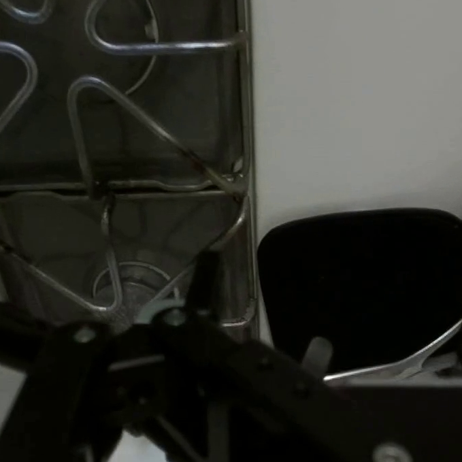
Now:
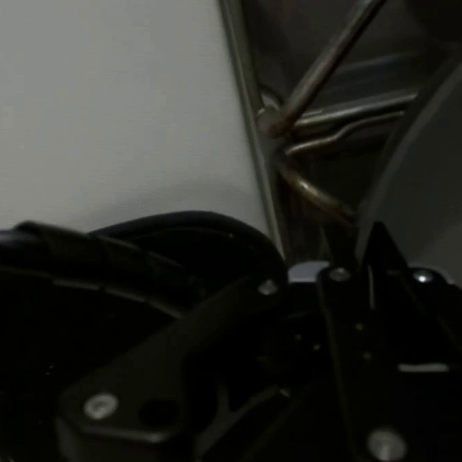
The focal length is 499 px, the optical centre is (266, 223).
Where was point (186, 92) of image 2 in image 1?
[452, 147]
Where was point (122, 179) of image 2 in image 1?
[399, 184]
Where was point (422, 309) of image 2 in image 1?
on the gripper
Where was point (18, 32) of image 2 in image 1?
[384, 104]
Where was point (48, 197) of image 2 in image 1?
[358, 186]
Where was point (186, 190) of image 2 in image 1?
[429, 196]
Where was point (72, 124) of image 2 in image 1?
[388, 152]
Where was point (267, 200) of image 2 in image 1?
out of view
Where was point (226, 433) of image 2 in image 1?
on the gripper
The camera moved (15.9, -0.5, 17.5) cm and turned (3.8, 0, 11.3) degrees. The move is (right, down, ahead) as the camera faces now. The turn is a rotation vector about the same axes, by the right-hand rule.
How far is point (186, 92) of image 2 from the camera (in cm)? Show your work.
Same point in image 1: (452, 147)
Lens distortion: small
Without the rotation = (452, 147) rotated by (-3.8, 0, -11.3) degrees = (435, 146)
Disparity in x = 435 - 186 = 249 px
Pixels from centre = 435 - 266 = 169 px
Depth = (focal length × move right - pixels from centre × move ahead) / disparity = (499 × 15.9 - 169 × 17.5) / 249 = (7934.1 - 2957.5) / 249 = 4976.6 / 249 = 20.0 cm
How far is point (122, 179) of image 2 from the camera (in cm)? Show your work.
Same point in image 1: (399, 184)
Lens distortion: small
Without the rotation = (399, 184) rotated by (-3.8, 0, -11.3) degrees = (391, 192)
Disparity in x = 391 - 122 = 269 px
Pixels from centre = 391 - 266 = 125 px
Depth = (focal length × move right - pixels from centre × move ahead) / disparity = (499 × 15.9 - 125 × 17.5) / 269 = (7934.1 - 2187.5) / 269 = 5746.6 / 269 = 21.4 cm
